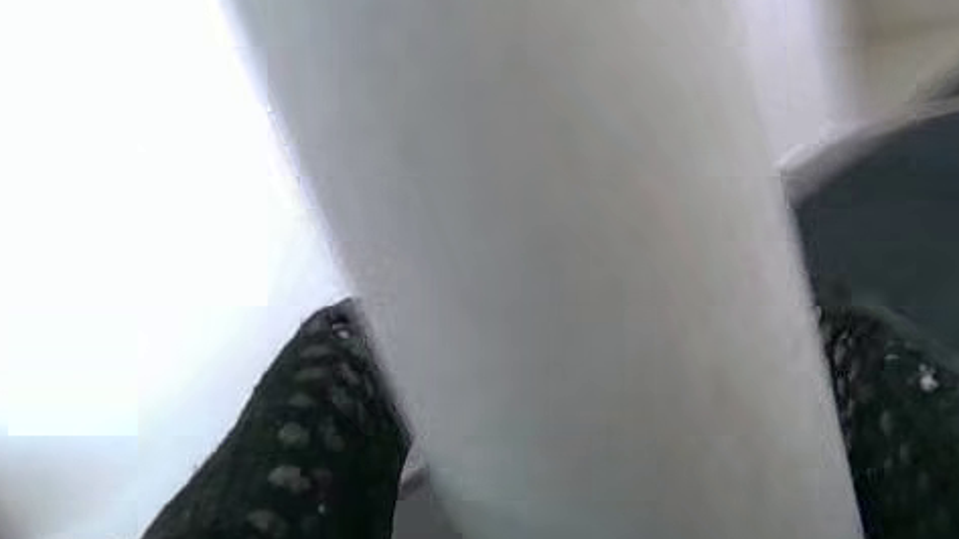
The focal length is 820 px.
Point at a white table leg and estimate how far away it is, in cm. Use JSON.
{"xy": [548, 294], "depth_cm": 5.3}
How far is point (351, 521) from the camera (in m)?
0.07
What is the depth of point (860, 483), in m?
0.07
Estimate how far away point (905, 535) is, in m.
0.06
